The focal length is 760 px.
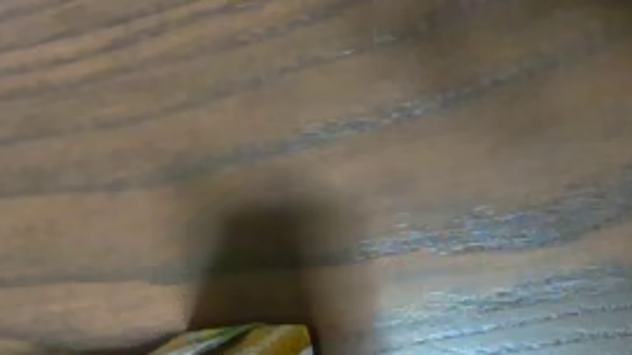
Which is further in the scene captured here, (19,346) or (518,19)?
(19,346)

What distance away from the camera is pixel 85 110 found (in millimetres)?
208

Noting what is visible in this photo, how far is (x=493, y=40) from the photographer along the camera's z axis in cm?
16.8

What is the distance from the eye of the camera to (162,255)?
8.02 inches

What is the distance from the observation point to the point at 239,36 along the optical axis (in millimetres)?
190

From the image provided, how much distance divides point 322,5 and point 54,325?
0.12 metres

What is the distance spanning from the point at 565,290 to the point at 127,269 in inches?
4.51

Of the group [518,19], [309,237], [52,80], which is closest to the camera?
[518,19]

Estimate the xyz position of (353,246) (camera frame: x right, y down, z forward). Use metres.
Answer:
(0.010, 0.017, 0.184)

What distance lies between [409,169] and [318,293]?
39mm

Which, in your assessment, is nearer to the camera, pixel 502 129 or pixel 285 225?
pixel 502 129

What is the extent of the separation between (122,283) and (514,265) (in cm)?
10.5

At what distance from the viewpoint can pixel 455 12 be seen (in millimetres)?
171

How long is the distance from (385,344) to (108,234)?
0.08 meters

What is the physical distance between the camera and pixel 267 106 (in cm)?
18.9

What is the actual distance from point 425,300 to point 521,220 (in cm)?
3.0

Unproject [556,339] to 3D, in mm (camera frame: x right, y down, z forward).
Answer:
(56, 37, 168)

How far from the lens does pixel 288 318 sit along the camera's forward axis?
19.2cm

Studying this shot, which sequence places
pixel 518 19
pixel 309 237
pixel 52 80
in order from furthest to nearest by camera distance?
1. pixel 52 80
2. pixel 309 237
3. pixel 518 19

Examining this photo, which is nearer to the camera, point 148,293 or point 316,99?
point 316,99

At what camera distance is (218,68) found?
0.19 m

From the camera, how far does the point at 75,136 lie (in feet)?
0.69

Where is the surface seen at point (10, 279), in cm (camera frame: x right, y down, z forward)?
(-8.5, 2.9, 22.2)
